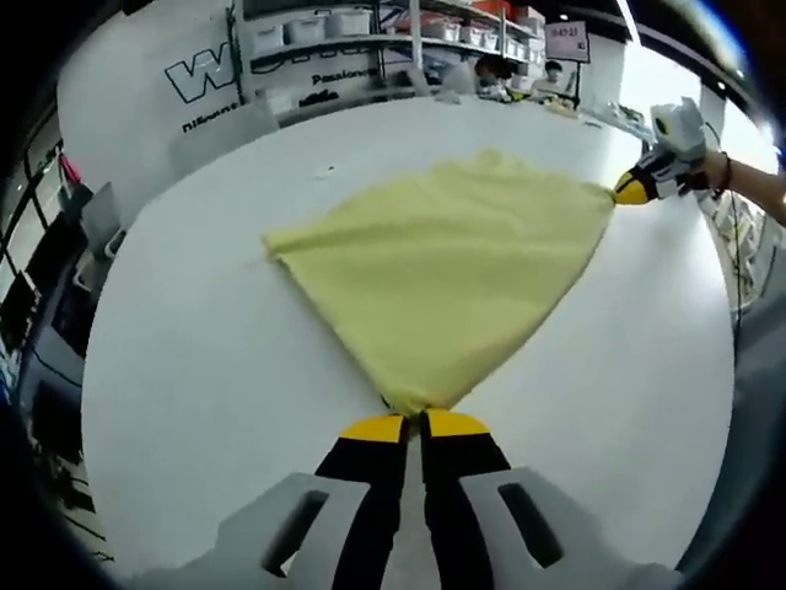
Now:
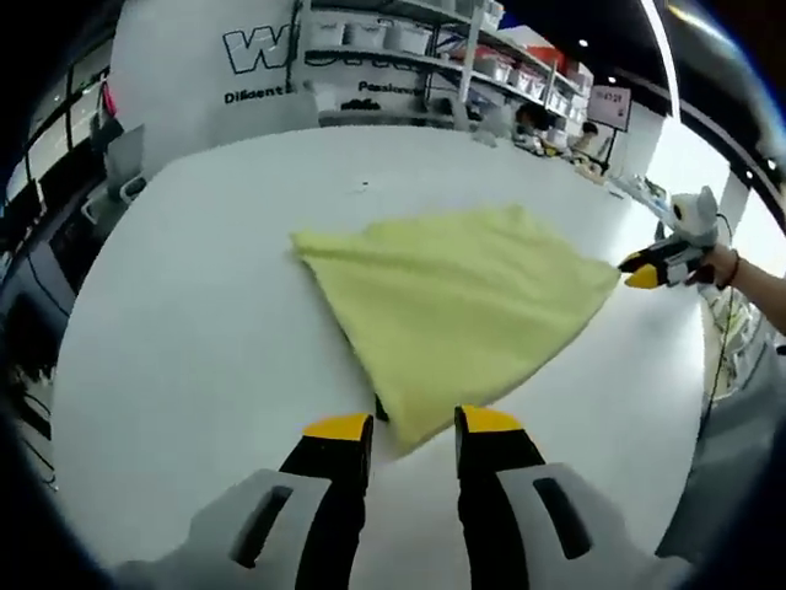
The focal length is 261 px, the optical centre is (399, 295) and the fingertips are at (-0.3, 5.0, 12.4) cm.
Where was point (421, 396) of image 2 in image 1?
[424, 368]
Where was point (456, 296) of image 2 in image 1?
[440, 252]
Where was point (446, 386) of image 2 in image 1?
[450, 351]
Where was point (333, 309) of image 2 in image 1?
[313, 299]
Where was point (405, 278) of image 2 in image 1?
[383, 248]
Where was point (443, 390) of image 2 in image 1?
[446, 355]
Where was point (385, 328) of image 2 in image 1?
[369, 305]
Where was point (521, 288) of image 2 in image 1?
[512, 228]
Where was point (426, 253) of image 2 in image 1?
[400, 217]
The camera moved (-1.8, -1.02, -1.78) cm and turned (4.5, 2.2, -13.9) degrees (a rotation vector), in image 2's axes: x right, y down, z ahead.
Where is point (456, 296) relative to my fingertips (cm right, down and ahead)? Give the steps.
Same point in image 1: (440, 252)
Lens distortion: small
With the camera's turn undone = (440, 252) rotated by (-4.5, -2.2, 13.9) degrees = (436, 283)
Parallax in x = 436 - 456 = -20 px
Pixels from centre = 436 - 399 = 37 px
Depth = (focal length * move right - pixels from centre * move ahead) / parallax = (261 * (-1.8) - 37 * (-1.78)) / (-20) = (-469.8 - (-65.86)) / (-20) = -403.94 / (-20) = 20.2 cm
Right of the camera = (x - centre x) * depth / focal length = (456 - 399) * 20.2 / 261 = 4.4 cm
Down from the camera = (y - centre y) * depth / focal length = (296 - 295) * 20.2 / 261 = 0.1 cm
From the fingertips = (right, down, depth) - fingertips = (4.4, 0.1, 20.2) - (-0.3, 5.0, 12.4) = (4.7, -4.9, 7.8) cm
Between the fingers? no
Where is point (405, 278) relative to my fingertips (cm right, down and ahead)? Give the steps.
Same point in image 1: (383, 248)
Lens distortion: small
With the camera's turn undone = (383, 248) rotated by (-4.5, -2.2, 13.9) degrees = (382, 265)
Parallax in x = 382 - 405 = -23 px
Pixels from centre = 382 - 399 = -17 px
Depth = (focal length * move right - pixels from centre * move ahead) / parallax = (261 * (-1.8) - (-17) * (-1.78)) / (-23) = (-469.8 - 30.26) / (-23) = -500.06 / (-23) = 21.7 cm
Right of the camera = (x - centre x) * depth / focal length = (405 - 399) * 21.7 / 261 = 0.5 cm
Down from the camera = (y - centre y) * depth / focal length = (278 - 295) * 21.7 / 261 = -1.4 cm
From the fingertips = (right, down, depth) - fingertips = (0.5, -1.4, 21.7) - (-0.3, 5.0, 12.4) = (0.8, -6.4, 9.3) cm
Between the fingers? no
